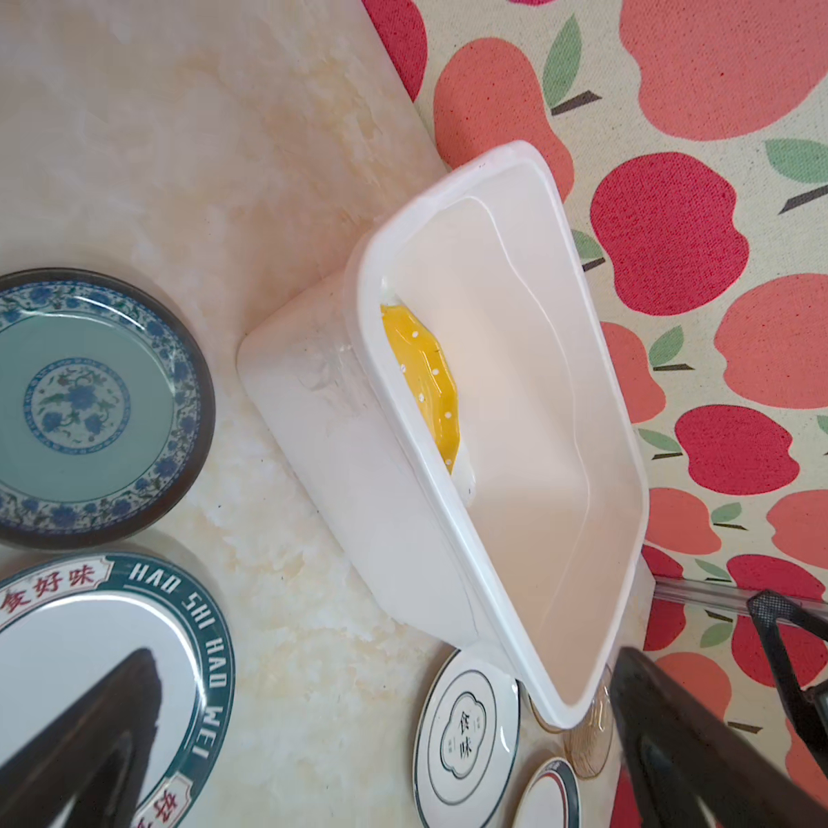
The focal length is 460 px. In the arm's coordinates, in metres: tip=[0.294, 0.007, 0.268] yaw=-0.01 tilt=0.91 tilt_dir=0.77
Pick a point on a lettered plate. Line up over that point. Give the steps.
Lettered plate: pixel (20, 651)
Spot straight below the gripper: (97, 542)
Error right in the image: about -0.030 m
Error up in the image: about -0.051 m
Image right, in the arm's axes = (cos(yaw), sin(yaw)) = (cos(-0.01), sin(-0.01)) = (1.000, -0.010)
Image up, in the arm's axes = (-sin(yaw), cos(yaw)) = (0.010, 1.000)
Move = error right * image right + error up * image up = -0.030 * (1.000, -0.010) + (-0.051) * (0.010, 1.000) = (-0.031, -0.051) m
New position = tip + move = (0.294, 0.007) + (-0.031, -0.051) = (0.263, -0.044) m
Distance to move = sqrt((-0.031)^2 + (-0.051)^2) = 0.060 m
Lined up already (within 0.02 m)? 0.060 >= 0.02, so no
